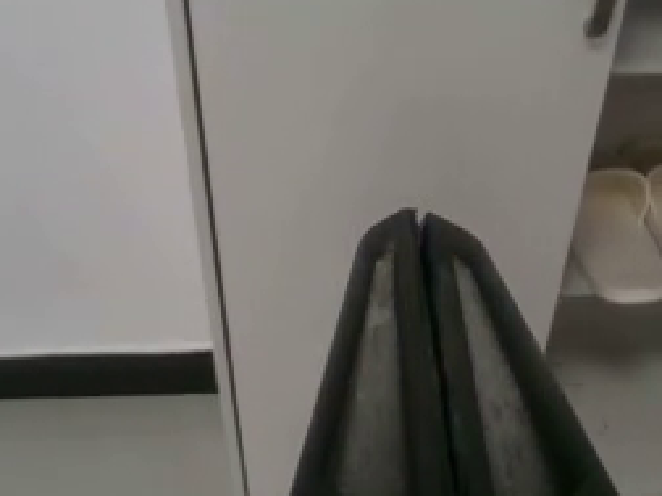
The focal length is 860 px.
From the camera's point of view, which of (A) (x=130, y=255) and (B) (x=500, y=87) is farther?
(A) (x=130, y=255)

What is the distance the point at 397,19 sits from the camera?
54.8 cm

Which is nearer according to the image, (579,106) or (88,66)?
(579,106)

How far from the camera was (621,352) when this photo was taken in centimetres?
105.8

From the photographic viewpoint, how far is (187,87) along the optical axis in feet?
1.839

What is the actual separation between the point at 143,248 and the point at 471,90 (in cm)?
58.2

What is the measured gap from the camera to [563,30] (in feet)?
1.837

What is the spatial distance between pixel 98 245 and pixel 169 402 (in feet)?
0.881

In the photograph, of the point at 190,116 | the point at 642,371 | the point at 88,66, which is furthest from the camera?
the point at 642,371

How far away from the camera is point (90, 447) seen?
1.143 metres

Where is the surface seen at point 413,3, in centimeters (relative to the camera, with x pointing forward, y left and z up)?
(54.3, -5.2, 15.2)

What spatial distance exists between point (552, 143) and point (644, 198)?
0.980ft

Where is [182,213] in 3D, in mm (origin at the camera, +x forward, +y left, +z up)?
(1009, 172, 39)

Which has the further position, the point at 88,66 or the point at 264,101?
the point at 88,66

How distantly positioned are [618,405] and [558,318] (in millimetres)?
143

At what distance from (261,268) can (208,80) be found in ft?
0.550

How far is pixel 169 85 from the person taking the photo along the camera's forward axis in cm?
90.7

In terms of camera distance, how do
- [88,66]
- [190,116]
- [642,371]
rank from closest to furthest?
[190,116], [88,66], [642,371]

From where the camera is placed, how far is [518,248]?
677mm

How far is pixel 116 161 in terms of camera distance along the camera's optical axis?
976 mm

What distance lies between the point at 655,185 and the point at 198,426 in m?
0.664

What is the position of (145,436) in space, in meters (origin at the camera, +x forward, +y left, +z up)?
(1.156, 0.248, -0.255)

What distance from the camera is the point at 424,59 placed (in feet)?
1.861
